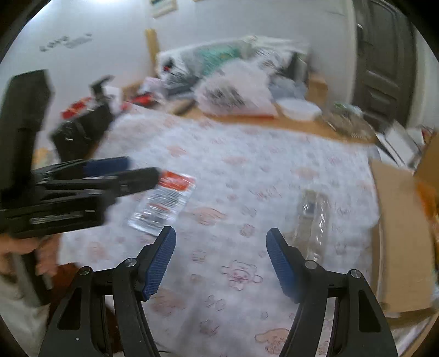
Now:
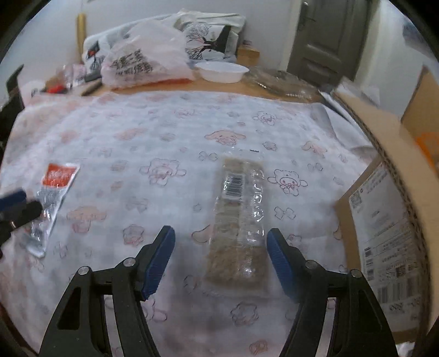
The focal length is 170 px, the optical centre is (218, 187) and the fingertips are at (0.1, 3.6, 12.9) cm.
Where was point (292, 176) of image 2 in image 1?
[346, 206]
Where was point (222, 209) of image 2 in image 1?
[301, 221]
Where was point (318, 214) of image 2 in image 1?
[359, 232]
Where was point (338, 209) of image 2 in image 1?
[373, 231]
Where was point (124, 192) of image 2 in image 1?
[239, 202]
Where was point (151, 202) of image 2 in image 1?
[258, 211]
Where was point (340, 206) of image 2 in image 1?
[374, 229]
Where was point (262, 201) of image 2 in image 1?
[325, 220]
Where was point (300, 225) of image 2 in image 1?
[345, 238]
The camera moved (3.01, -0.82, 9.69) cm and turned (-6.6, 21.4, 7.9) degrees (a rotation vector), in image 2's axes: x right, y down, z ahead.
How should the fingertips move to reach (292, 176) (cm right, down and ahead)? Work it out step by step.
Same point in image 1: (346, 206)
Lens distortion: too large to triangulate
Estimated depth ≈ 17.9 cm
Right of the camera ≈ 8.4 cm
Down from the camera ≈ -1.2 cm
From the fingertips = (right, down, depth) − fingertips = (8.4, -1.2, 17.9) − (0.1, 3.6, 12.9) = (8.3, -4.8, 5.0) cm
Between the fingers? no
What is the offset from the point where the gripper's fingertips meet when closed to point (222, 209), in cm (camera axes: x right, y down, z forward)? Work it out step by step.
Same point in image 1: (301, 221)
Lens distortion: too large to triangulate
Estimated depth ≈ 13.8 cm
Right of the camera = (x − centre x) × depth ÷ focal length = (222 − 218) × 13.8 ÷ 170 = 0.3 cm
Down from the camera = (y − centre y) × depth ÷ focal length = (209 − 187) × 13.8 ÷ 170 = 1.8 cm
From the fingertips = (right, down, depth) − fingertips = (0.3, 1.8, 13.8) − (0.1, 3.6, 12.9) = (0.2, -1.8, 0.9) cm
Between the fingers? maybe
